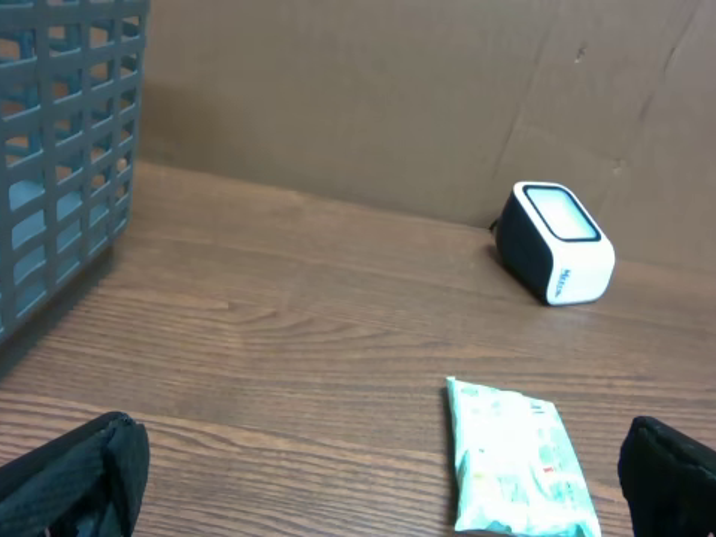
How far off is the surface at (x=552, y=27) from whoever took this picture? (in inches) about 20.3 inches
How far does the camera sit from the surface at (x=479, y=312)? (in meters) about 0.458 meters
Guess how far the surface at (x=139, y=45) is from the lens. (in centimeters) about 32.1 centimeters
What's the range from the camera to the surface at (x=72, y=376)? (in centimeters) about 30.4 centimeters
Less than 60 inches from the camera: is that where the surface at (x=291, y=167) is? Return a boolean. true
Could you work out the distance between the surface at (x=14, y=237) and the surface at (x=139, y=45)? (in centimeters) about 15.0 centimeters
